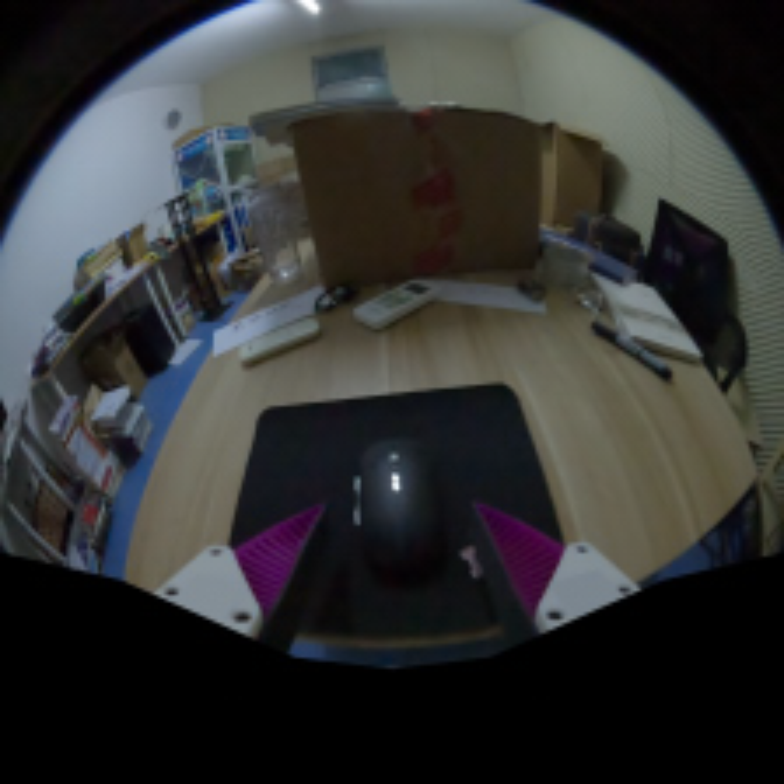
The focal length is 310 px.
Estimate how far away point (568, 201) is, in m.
1.495
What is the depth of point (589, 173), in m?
1.274
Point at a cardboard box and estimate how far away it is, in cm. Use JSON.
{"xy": [390, 194], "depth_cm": 39.4}
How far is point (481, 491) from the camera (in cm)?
21.8
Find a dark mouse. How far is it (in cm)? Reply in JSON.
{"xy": [404, 540], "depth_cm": 16.3}
